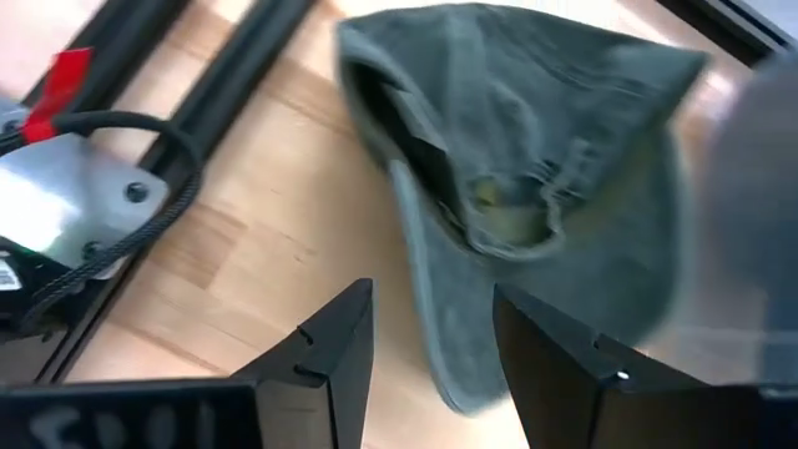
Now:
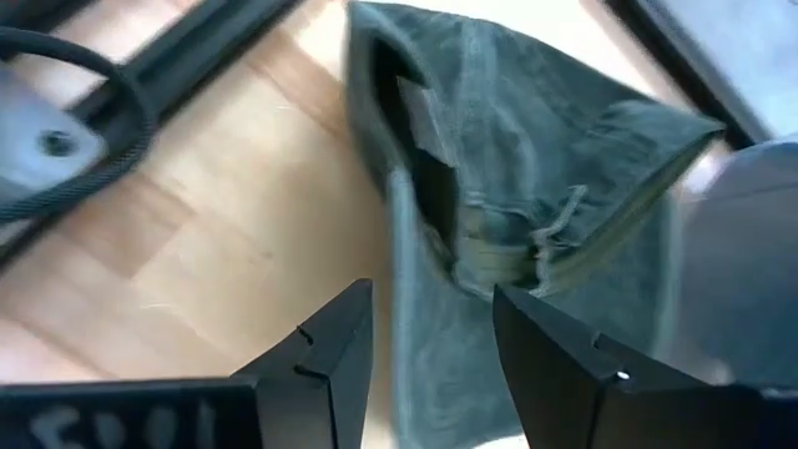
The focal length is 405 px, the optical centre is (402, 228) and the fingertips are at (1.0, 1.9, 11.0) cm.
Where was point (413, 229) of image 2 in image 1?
[417, 211]
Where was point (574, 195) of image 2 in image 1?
[572, 150]
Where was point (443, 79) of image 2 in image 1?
[422, 75]
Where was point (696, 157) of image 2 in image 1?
[688, 91]
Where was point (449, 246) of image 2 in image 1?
[459, 217]
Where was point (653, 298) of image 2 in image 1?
[669, 235]
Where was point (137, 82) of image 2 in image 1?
[182, 131]
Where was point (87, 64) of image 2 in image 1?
[143, 125]
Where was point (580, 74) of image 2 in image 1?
[568, 32]
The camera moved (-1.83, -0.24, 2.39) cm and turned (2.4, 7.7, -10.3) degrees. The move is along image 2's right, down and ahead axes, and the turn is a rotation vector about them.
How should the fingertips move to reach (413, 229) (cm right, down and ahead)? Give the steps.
Same point in image 1: (417, 211)
Lens distortion: small
Without the rotation = (417, 211) rotated by (-2.4, -7.7, 10.3) degrees = (364, 226)
Shift in x = 364 - 413 = -49 px
Pixels from centre = 364 - 402 = -38 px
Depth = (focal length * move right - pixels from centre * move ahead) / shift = (405 * (-1.83) - (-38) * 2.39) / (-49) = (-741.15 - (-90.82)) / (-49) = -650.33 / (-49) = 13.3 cm
Right of the camera = (x - centre x) * depth / focal length = (413 - 402) * 13.3 / 405 = 0.4 cm
Down from the camera = (y - centre y) * depth / focal length = (229 - 228) * 13.3 / 405 = 0.0 cm
Offset = (right, down, depth) - fingertips = (0.4, 0.0, 13.3) - (1.0, 1.9, 11.0) = (-0.6, -1.9, 2.3) cm
If I closed now, would that point be between the fingertips? no
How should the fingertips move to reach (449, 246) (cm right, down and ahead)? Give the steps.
Same point in image 1: (459, 217)
Lens distortion: small
Without the rotation = (459, 217) rotated by (-2.4, -7.7, 10.3) degrees = (404, 239)
Shift in x = 404 - 449 = -45 px
Pixels from centre = 404 - 402 = 2 px
Depth = (focal length * move right - pixels from centre * move ahead) / shift = (405 * (-1.83) - 2 * 2.39) / (-45) = (-741.15 - 4.78) / (-45) = -745.93 / (-45) = 16.6 cm
Right of the camera = (x - centre x) * depth / focal length = (449 - 402) * 16.6 / 405 = 1.9 cm
Down from the camera = (y - centre y) * depth / focal length = (246 - 228) * 16.6 / 405 = 0.7 cm
Offset = (right, down, depth) - fingertips = (1.9, 0.7, 16.6) - (1.0, 1.9, 11.0) = (0.9, -1.2, 5.6) cm
If I closed now, would that point be between the fingertips? no
